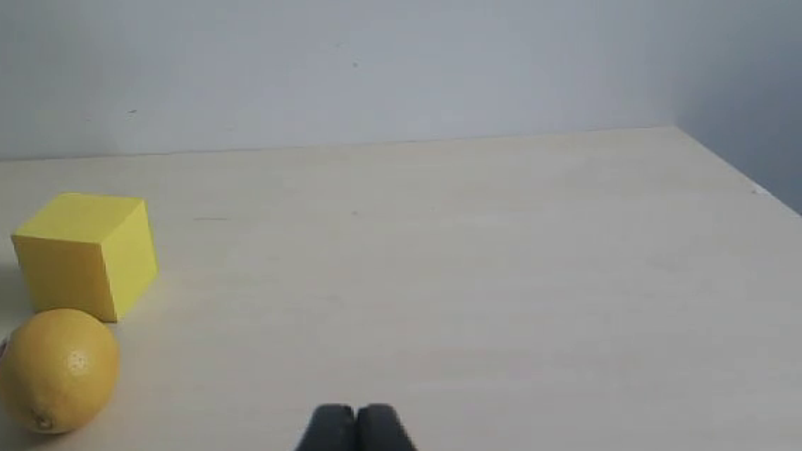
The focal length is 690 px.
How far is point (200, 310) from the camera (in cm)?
45.3
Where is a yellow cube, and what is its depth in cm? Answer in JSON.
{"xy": [86, 255], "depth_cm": 42.0}
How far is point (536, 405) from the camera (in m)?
0.38
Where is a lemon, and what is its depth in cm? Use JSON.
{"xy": [55, 368], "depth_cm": 33.3}
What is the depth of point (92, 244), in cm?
41.4
